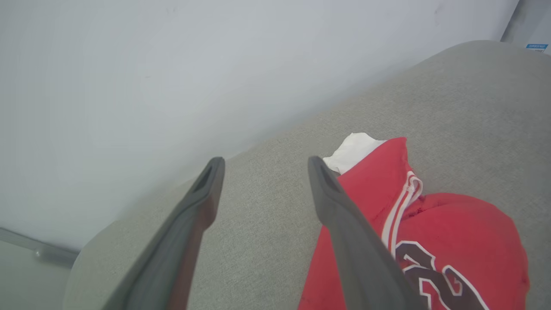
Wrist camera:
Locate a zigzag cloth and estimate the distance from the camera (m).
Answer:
This image doesn't seem to have a zigzag cloth in it.
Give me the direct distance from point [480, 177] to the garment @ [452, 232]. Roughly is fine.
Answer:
approx 0.15 m
